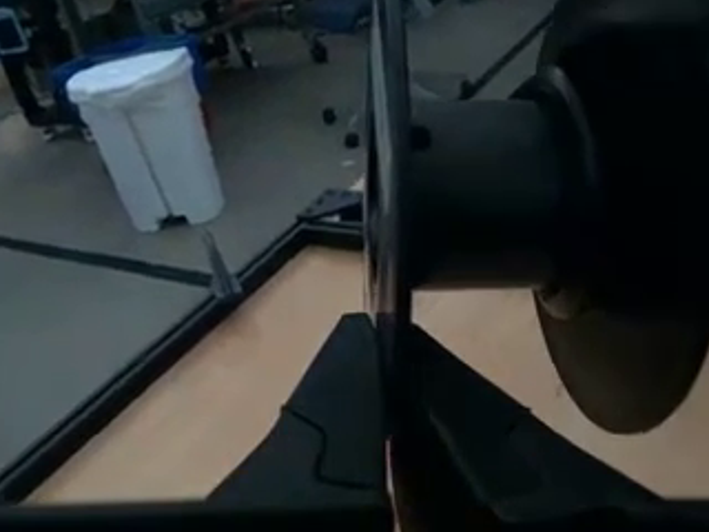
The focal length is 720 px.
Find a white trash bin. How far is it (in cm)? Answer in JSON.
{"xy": [134, 96], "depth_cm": 245.2}
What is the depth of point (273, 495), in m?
0.059
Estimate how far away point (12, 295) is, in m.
2.545
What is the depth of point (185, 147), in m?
2.589
